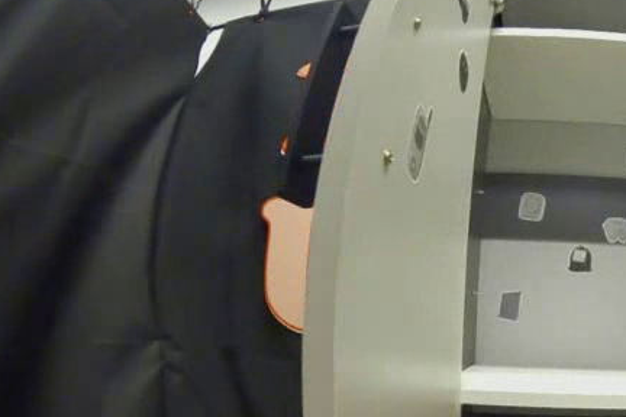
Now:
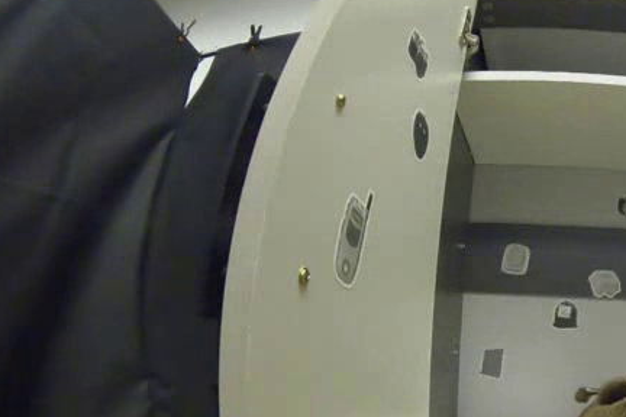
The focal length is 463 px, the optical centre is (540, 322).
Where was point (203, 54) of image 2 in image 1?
[212, 26]
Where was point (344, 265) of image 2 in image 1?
[412, 162]
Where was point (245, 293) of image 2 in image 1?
[346, 159]
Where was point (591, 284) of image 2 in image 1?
[605, 230]
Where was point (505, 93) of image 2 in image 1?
[526, 49]
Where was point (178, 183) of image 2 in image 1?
[191, 146]
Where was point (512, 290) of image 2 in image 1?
[529, 235]
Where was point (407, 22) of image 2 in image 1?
out of view
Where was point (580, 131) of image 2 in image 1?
[595, 86]
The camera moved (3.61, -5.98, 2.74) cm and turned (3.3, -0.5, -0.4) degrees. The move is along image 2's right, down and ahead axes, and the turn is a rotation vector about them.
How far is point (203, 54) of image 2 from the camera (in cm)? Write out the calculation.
In image 1: (212, 26)
Lens distortion: too large to triangulate
Depth ≈ 92.9 cm
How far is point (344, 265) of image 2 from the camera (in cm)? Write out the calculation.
In image 1: (412, 162)
Lens distortion: too large to triangulate
Depth ≈ 25.4 cm
